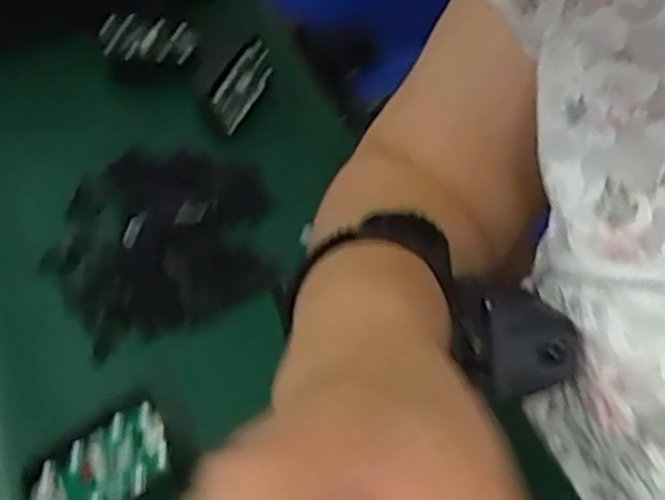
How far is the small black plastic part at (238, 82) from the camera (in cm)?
51.9
